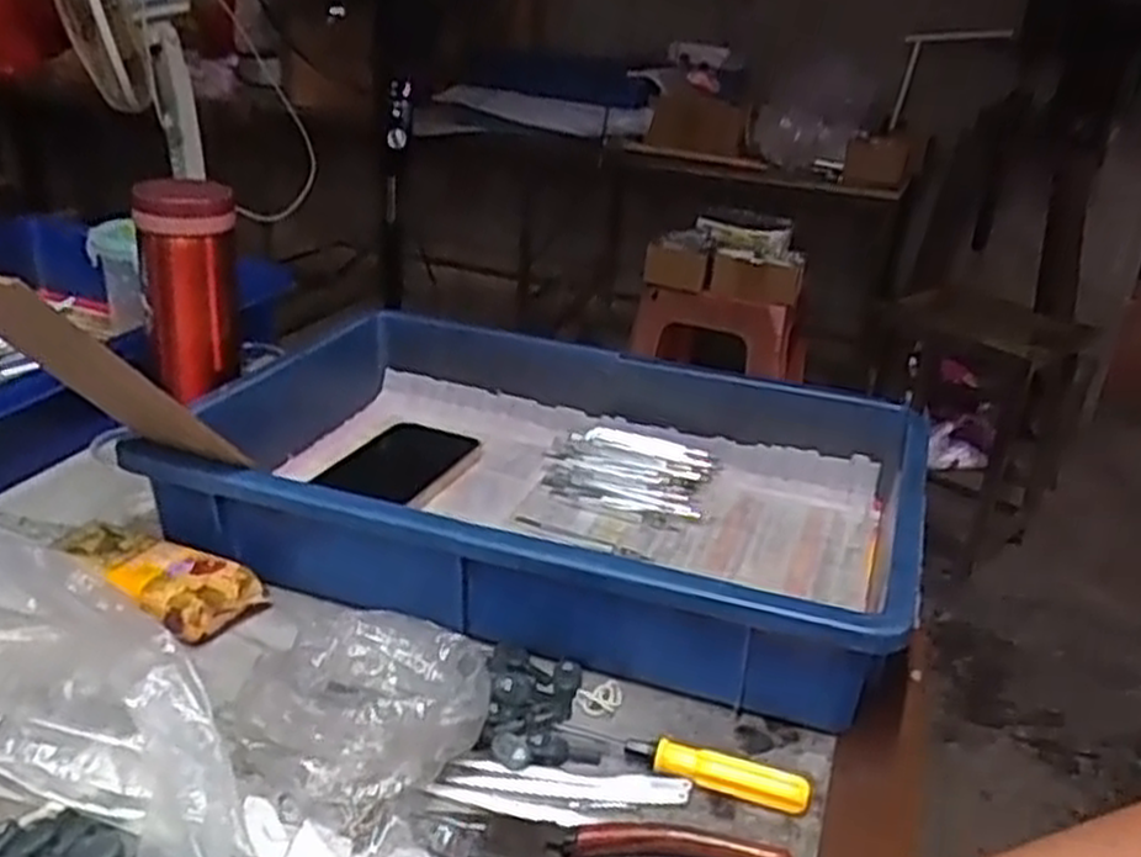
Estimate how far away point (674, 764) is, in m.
0.446
